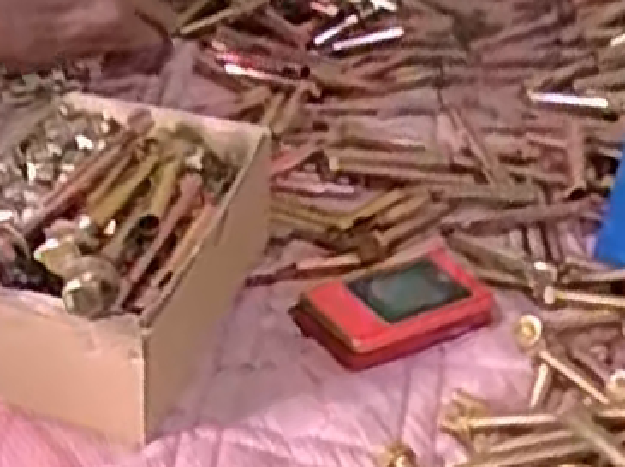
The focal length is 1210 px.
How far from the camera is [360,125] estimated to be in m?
0.876

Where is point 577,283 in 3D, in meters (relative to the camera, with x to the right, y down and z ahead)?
(0.157, 0.030, 0.732)

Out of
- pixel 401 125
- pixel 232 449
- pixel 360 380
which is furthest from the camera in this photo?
pixel 401 125

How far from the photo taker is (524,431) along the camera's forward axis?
0.566 m

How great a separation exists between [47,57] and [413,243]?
0.258 m

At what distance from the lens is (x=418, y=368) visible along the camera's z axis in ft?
2.120

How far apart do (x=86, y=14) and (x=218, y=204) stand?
0.221 meters

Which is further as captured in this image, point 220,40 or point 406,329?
point 220,40

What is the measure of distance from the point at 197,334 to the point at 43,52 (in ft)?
0.858

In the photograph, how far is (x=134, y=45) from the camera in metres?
0.784

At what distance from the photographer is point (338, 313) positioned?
0.661m

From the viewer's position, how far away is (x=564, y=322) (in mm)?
682

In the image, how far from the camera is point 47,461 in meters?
0.539

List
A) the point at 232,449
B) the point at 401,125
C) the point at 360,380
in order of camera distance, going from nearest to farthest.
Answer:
the point at 232,449 < the point at 360,380 < the point at 401,125

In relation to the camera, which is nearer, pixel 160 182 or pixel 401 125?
pixel 160 182

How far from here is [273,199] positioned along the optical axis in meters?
0.740

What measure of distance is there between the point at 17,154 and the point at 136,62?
0.210 meters

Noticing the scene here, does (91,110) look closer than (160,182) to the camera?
No

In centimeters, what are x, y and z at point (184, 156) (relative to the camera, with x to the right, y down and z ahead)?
(-6.9, -4.1, 64.6)

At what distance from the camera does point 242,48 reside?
93.5 centimetres

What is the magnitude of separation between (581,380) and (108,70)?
14.96 inches

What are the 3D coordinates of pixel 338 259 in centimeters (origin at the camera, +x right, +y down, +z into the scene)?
(1.5, 1.5, 71.4)

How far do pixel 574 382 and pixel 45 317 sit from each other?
0.281 m
